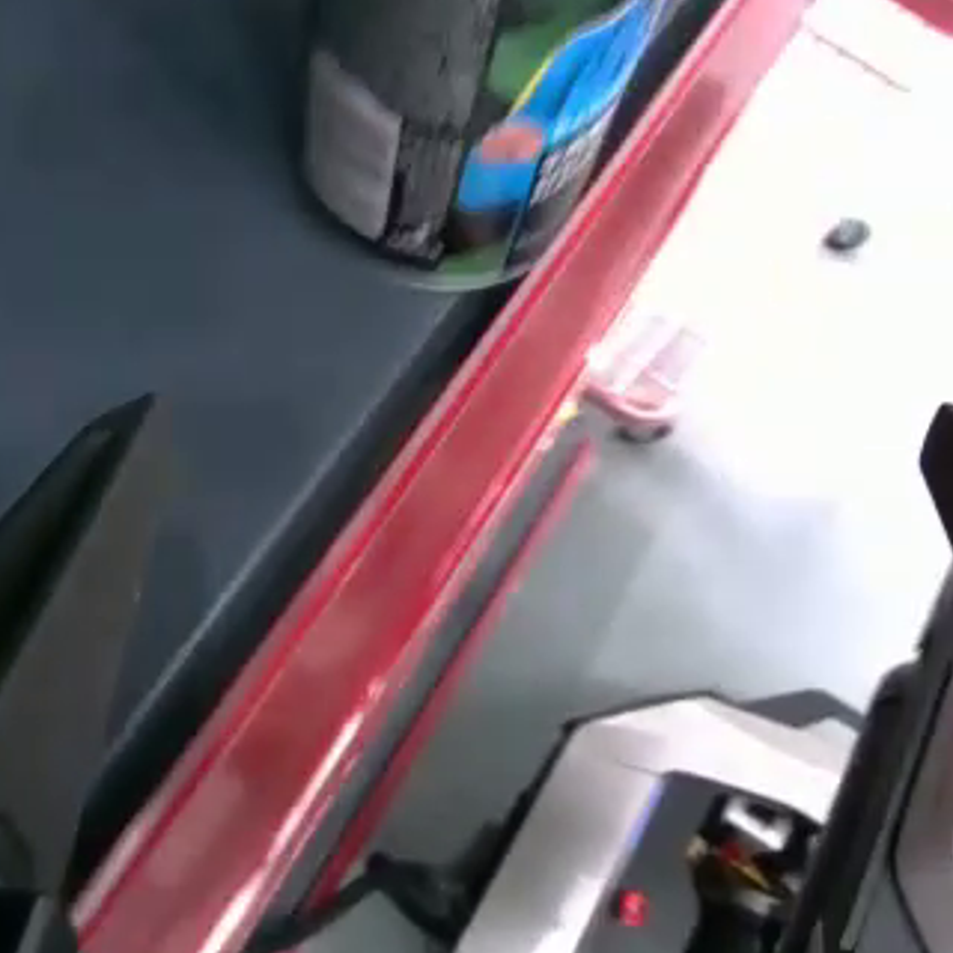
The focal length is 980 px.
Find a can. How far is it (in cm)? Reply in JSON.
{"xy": [486, 19], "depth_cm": 16.3}
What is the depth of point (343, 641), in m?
0.19
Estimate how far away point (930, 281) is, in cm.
158.4
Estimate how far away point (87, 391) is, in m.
0.19
